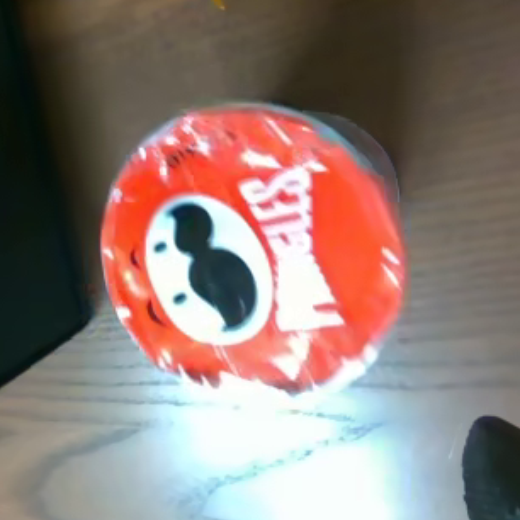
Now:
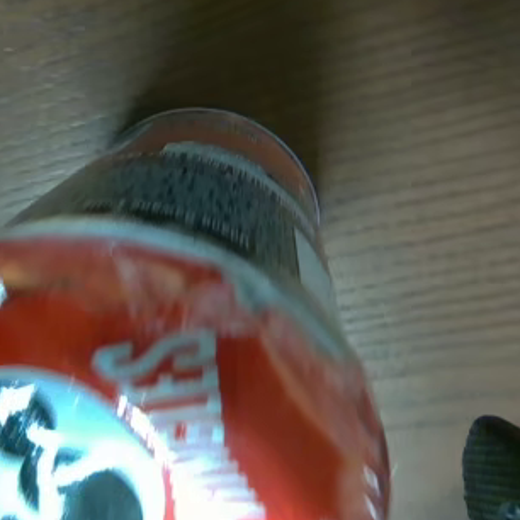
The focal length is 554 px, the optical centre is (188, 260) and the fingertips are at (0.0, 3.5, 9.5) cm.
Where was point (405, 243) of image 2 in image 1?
[470, 221]
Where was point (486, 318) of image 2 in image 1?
out of view
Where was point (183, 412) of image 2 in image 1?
[287, 225]
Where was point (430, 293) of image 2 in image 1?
[492, 264]
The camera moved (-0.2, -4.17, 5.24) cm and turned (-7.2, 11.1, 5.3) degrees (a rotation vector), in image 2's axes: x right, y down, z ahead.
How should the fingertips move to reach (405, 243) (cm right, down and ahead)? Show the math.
In image 1: (470, 221)
Lens distortion: small
Corrected for the turn = (470, 221) rotated by (7.2, -11.1, -5.3) degrees = (342, 136)
Parallax in y = 136 - 243 = -107 px
Pixels from centre = 136 - 260 = -124 px
Depth = (focal length · move down - pixels from centre · move ahead) / parallax = (554 · (-4.17) - (-124) · 5.24) / (-107) = (-2310.18 - (-649.76)) / (-107) = -1660.42 / (-107) = 15.5 cm
Right of the camera = (x - centre x) · depth / focal length = (405 - 188) · 15.5 / 554 = 6.1 cm
Down from the camera = (y - centre y) · depth / focal length = (243 - 260) · 15.5 / 554 = -0.5 cm
Offset = (right, down, depth) - fingertips = (6.1, -0.5, 15.5) - (0.0, 3.5, 9.5) = (6.1, -4.0, 6.0) cm
Between the fingers? no
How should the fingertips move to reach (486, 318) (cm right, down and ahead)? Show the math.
In image 1: out of view, so can't triangulate
Depth ≈ 15.8 cm
Right of the camera = (x - centre x) · depth / focal length = (486 - 188) · 15.8 / 554 = 8.5 cm
Down from the camera = (y - centre y) · depth / focal length = (318 - 260) · 15.8 / 554 = 1.7 cm
Offset = (right, down, depth) - fingertips = (8.5, 1.7, 15.8) - (0.0, 3.5, 9.5) = (8.5, -1.8, 6.3) cm
Between the fingers? no
